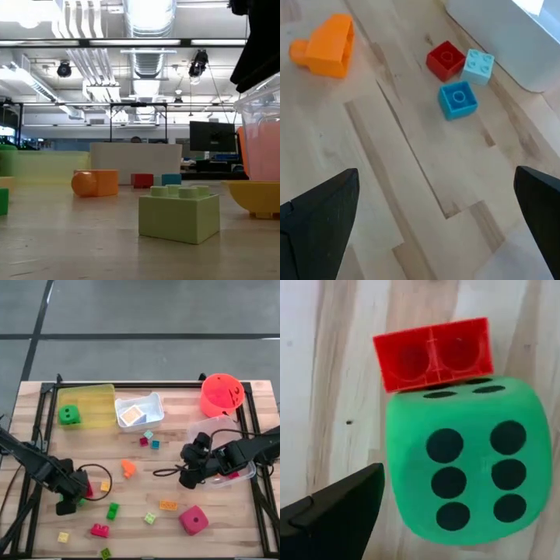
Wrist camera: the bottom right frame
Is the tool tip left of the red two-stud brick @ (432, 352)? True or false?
false
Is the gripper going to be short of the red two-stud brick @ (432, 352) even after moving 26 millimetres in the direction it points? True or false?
true
